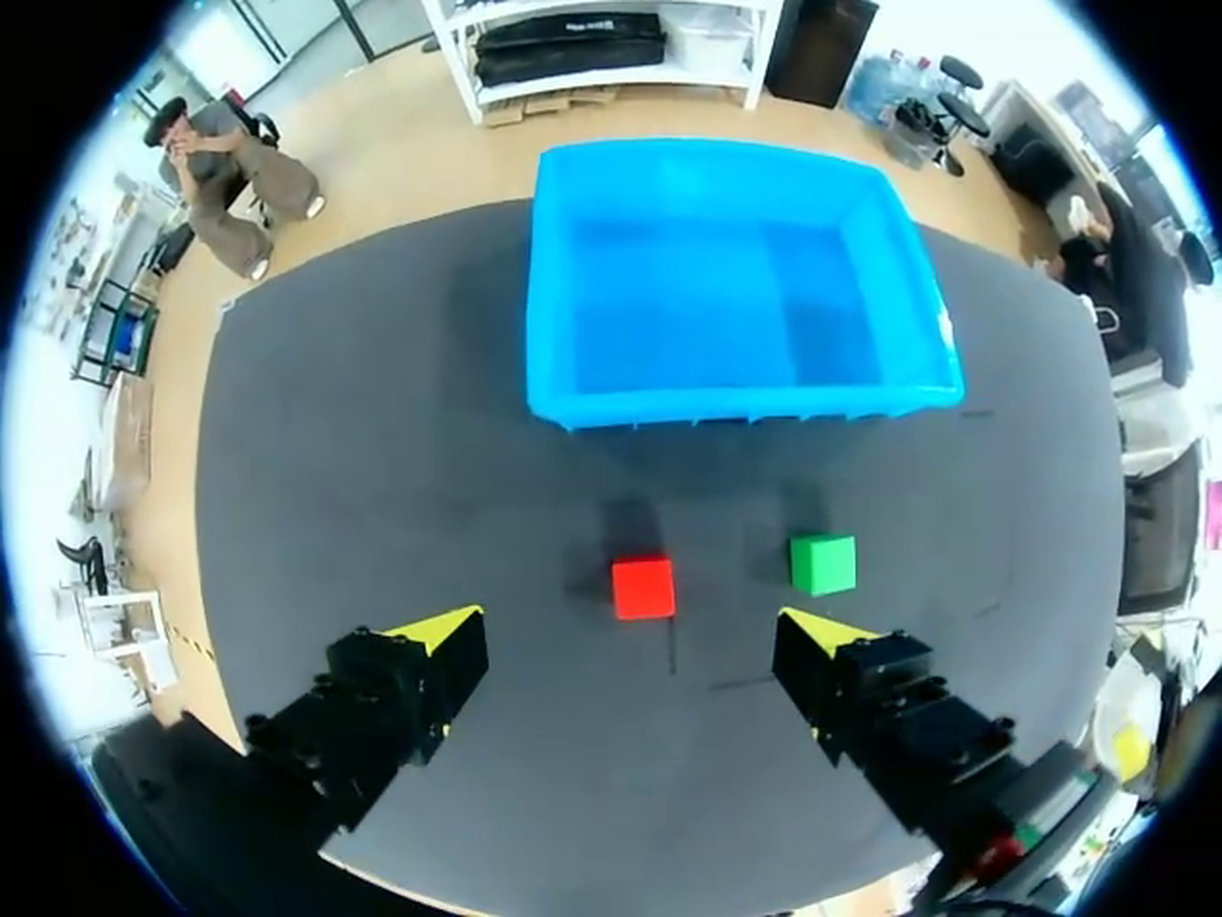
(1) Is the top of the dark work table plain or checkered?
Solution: Plain
(2) camera to the green cube at pixel (x=821, y=562) distance pls
Solution: 7.6 inches.
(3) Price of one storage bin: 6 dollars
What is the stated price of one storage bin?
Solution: 6 dollars
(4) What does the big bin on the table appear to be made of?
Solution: It appears to be made of plastic.
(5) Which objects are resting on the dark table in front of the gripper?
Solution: A blue bin, a red cube and a green cube are resting on the table.
